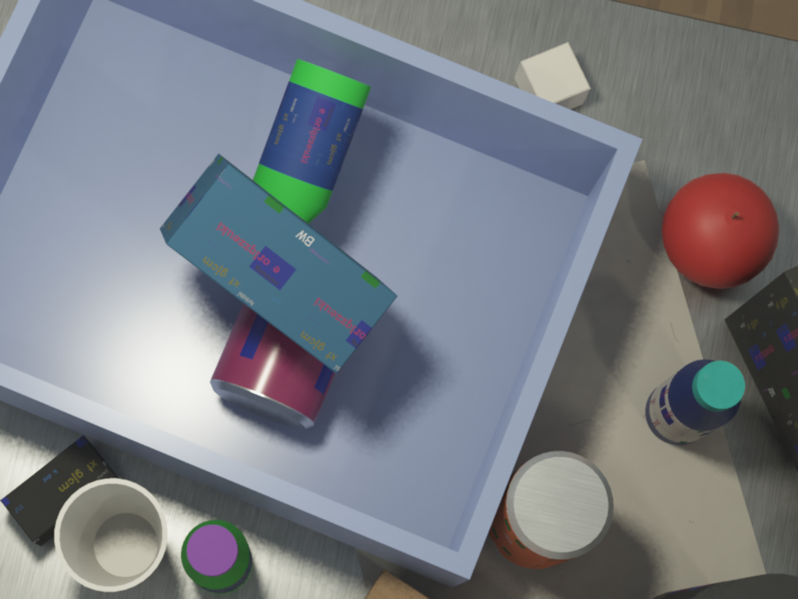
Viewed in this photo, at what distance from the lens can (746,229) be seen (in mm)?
1169

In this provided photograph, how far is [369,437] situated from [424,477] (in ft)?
0.150

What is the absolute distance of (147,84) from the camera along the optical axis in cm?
123.7

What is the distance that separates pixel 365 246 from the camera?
122.2 cm

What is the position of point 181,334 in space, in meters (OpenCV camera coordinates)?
(-0.148, 0.024, 1.203)

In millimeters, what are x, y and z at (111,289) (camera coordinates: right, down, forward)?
(-197, -7, 1206)

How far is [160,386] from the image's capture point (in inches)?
47.03

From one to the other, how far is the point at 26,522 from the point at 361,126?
0.355 m

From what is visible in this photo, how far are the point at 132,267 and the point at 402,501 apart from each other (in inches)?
9.60

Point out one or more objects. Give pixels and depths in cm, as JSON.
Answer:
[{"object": "block", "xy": [554, 77], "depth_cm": 122.0}, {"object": "can", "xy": [552, 511], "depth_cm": 107.4}]

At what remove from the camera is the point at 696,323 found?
122.8 centimetres

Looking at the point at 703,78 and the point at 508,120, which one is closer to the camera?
the point at 508,120

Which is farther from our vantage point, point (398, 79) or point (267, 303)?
point (398, 79)

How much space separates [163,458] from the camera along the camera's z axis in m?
1.115

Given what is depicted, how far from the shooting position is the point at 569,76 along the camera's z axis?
1.220 meters

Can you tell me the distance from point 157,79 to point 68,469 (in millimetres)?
284

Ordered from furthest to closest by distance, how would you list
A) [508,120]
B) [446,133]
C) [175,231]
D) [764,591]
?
[446,133], [508,120], [175,231], [764,591]

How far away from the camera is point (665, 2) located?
199.4 cm
